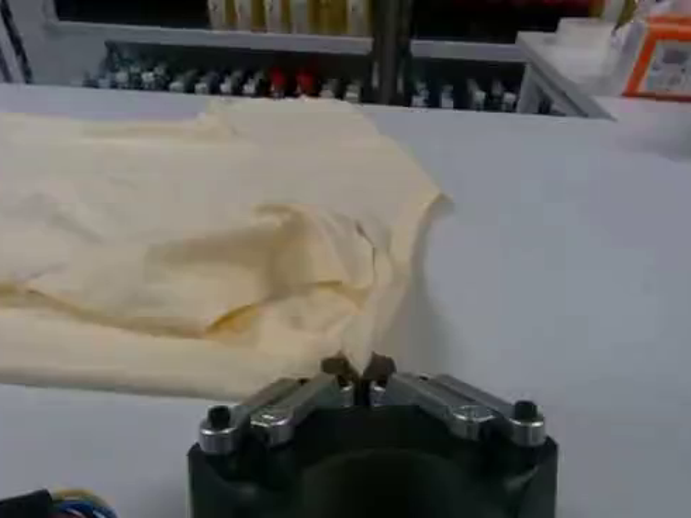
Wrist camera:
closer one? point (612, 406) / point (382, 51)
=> point (612, 406)
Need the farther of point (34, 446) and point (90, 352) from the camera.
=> point (90, 352)
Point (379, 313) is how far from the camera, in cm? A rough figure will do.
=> 27
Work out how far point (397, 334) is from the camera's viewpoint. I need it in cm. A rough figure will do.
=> 25
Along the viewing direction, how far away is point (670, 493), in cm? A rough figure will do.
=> 19
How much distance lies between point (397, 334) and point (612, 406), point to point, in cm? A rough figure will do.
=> 11
